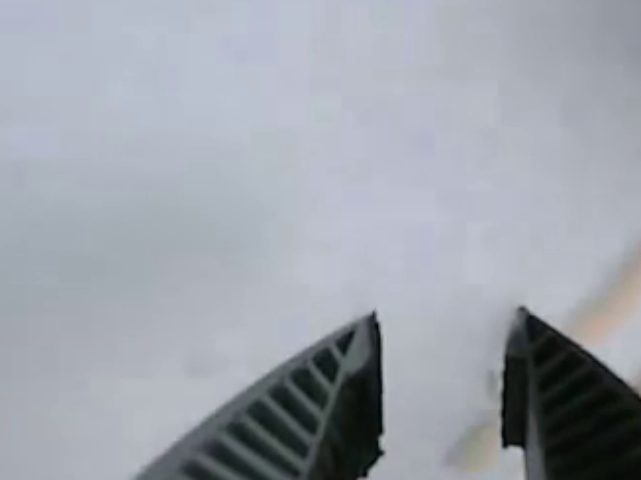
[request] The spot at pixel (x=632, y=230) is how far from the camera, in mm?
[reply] 190 millimetres
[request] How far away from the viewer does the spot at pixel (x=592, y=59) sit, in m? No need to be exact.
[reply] 0.18 metres
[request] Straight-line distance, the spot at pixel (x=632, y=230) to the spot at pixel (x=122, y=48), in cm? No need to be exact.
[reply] 12 centimetres
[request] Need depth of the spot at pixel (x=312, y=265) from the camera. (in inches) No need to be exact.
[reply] 8 inches
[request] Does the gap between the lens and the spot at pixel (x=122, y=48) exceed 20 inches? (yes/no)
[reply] No
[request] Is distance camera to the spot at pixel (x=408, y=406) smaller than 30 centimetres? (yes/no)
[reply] Yes
